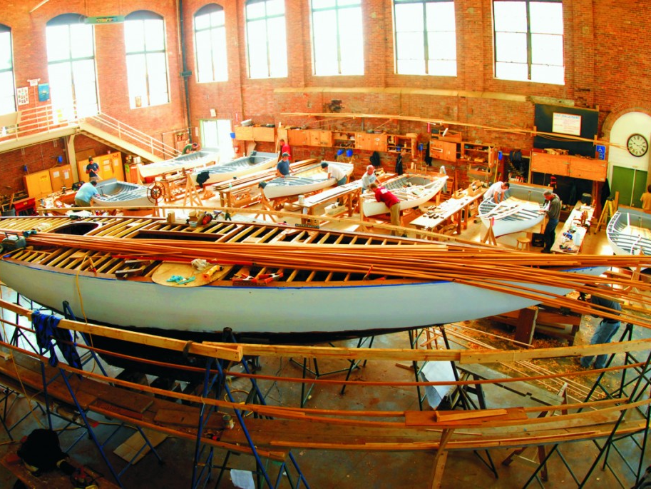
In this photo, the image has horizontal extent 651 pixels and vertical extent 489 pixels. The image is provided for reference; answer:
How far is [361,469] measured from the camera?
7653mm

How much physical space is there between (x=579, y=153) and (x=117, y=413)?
1408 cm

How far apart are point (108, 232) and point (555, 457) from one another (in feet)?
24.7

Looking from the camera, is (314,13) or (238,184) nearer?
(238,184)

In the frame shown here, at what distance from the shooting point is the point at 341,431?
6.70 m

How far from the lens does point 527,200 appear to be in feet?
53.9

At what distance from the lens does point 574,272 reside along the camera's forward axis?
784 cm

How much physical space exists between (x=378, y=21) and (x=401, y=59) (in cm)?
142

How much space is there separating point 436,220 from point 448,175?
5.62m

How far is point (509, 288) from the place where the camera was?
7.67 m

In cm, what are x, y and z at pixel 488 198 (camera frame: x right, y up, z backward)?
(418, 117, -1596)

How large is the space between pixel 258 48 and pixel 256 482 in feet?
64.5

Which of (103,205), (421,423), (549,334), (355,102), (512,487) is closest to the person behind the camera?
(421,423)

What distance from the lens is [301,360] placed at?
33.6ft

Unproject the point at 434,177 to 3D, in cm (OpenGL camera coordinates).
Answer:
(317, 195, -1809)

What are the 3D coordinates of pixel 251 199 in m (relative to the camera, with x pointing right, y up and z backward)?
(-2.20, 1.33, -18.31)

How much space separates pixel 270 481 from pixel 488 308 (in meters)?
3.46

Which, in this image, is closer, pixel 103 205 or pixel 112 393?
pixel 112 393

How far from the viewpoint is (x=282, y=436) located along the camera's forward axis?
21.5ft

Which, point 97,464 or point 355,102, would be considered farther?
point 355,102

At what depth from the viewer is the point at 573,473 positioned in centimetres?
750

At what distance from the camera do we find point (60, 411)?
7.51 metres

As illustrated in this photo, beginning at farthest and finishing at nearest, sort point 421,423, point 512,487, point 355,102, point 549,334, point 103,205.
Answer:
point 355,102
point 103,205
point 549,334
point 512,487
point 421,423
